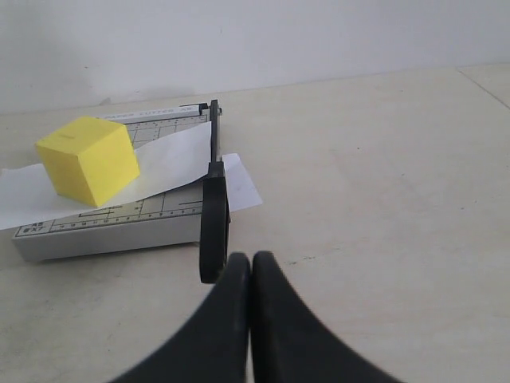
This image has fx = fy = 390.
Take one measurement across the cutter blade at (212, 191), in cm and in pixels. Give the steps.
True size ~ 2.1 cm
Edge pixels: (202, 191), (226, 192)
Size in the image = sqrt((226 - 202)**2 + (192 - 191)**2) = 24 px
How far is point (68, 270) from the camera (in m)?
0.372
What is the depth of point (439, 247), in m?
0.355
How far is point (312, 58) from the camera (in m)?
0.651
